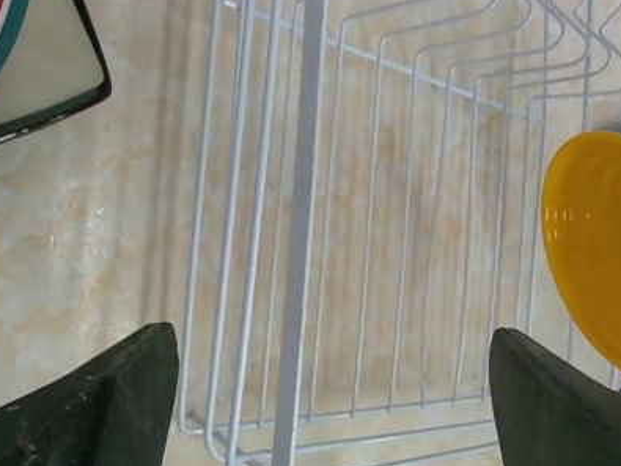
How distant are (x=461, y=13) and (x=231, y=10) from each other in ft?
0.613

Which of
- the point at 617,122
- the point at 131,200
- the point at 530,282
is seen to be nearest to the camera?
the point at 131,200

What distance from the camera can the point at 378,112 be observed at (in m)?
0.407

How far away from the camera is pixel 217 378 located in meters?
0.334

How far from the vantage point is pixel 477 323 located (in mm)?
469

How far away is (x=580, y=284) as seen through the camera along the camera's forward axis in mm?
336

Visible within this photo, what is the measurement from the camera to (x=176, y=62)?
1.053 feet

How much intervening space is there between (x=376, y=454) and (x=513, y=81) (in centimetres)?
28.3

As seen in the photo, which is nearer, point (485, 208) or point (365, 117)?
point (365, 117)

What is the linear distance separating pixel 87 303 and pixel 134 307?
0.022 m

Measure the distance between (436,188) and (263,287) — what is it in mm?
149

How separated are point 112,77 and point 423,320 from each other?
9.46 inches

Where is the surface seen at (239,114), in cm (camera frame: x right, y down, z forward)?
(-3.5, -5.9, 34.3)

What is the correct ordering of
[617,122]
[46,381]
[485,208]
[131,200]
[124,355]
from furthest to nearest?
[617,122] > [485,208] > [131,200] > [46,381] > [124,355]

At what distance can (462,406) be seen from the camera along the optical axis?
458mm

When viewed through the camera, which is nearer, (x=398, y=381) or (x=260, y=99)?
(x=260, y=99)

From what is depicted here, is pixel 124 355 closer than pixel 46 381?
Yes

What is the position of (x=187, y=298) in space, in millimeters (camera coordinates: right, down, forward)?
(-58, 31, 324)

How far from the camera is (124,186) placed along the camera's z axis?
0.997ft

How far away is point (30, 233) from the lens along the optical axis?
278 millimetres

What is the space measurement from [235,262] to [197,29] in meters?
0.113

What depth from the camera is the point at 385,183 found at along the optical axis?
0.411 m

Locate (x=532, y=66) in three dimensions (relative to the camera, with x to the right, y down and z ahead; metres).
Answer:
(0.168, -0.126, 0.515)
